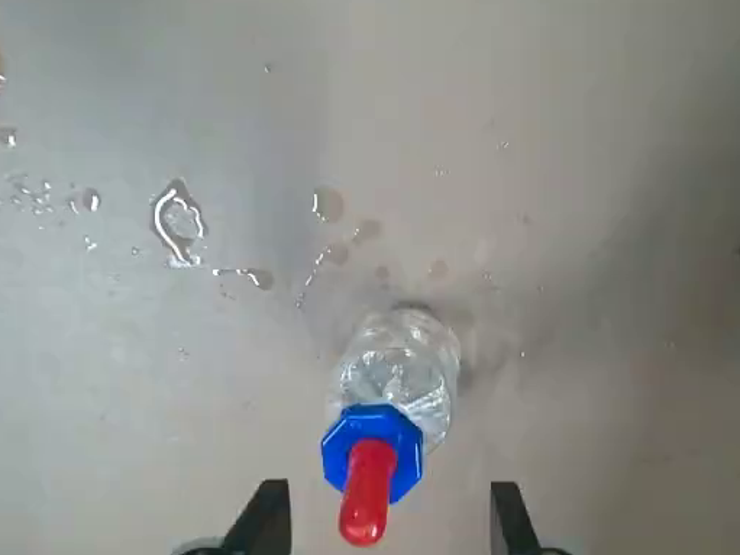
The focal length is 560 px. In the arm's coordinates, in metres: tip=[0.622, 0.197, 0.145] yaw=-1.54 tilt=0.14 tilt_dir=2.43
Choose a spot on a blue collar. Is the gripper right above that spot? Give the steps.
Blue collar: pixel (393, 432)
Going straight down, the gripper lands at: (408, 444)
Offset right in the image ≈ -0.006 m
Offset up in the image ≈ 0.004 m
Image right, in the arm's axes = (cos(yaw), sin(yaw)) = (cos(-1.54), sin(-1.54)) = (0.031, -1.000)
Image up, in the arm's axes = (-sin(yaw), cos(yaw)) = (1.000, 0.031)
Move = offset right × image right + offset up × image up = -0.006 × (0.031, -1.000) + 0.004 × (1.000, 0.031) = (0.004, 0.006) m
Goal = tip + move = (0.622, 0.197) + (0.004, 0.006) = (0.626, 0.203) m
Length of the move = √(0.004² + 0.006²) = 0.007 m
Lined up (within 0.02 m)? 0.007 < 0.02, so yes
